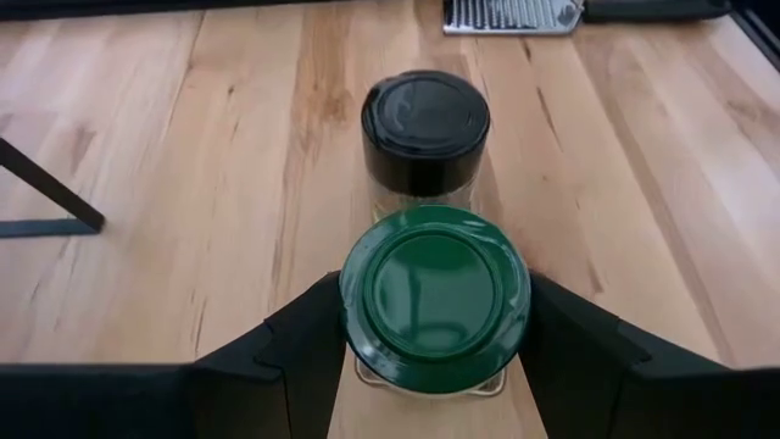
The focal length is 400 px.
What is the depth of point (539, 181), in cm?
24.6
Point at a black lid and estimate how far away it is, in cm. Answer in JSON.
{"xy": [427, 115], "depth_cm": 13.4}
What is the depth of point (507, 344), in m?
0.082
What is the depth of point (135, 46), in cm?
33.2
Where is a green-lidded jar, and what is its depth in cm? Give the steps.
Pixel: (434, 279)
Opposite edges: (435, 206), (435, 394)
Apparent span = 394 - 206 = 188 px
Physical span ≈ 4.3 cm
Depth = focal length · physical span / apparent span = 400 · 4.3 / 188 = 9.1 cm
